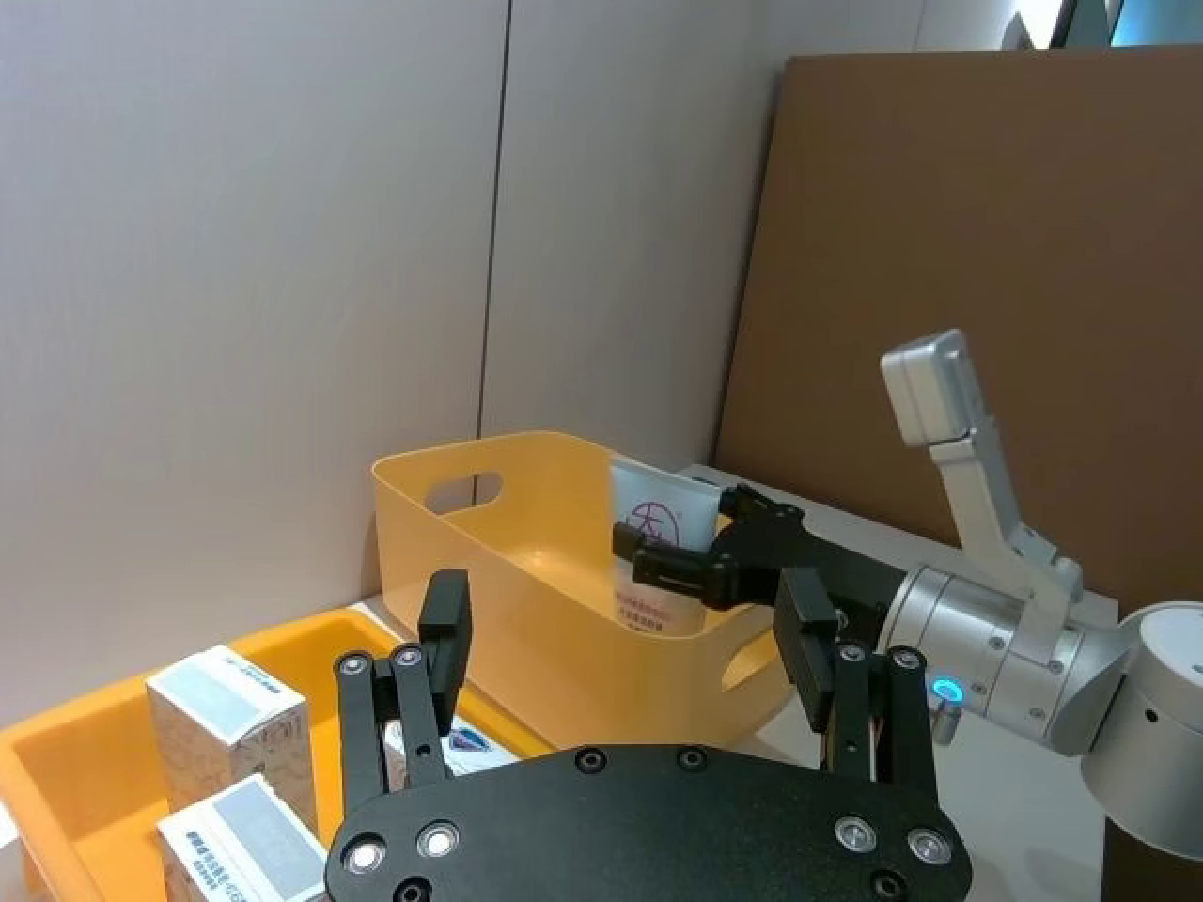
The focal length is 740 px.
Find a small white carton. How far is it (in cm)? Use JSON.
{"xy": [232, 722], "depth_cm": 29.5}
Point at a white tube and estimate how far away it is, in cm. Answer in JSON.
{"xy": [670, 508], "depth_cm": 40.8}
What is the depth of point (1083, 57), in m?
0.670
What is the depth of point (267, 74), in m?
0.411
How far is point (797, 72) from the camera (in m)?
0.825
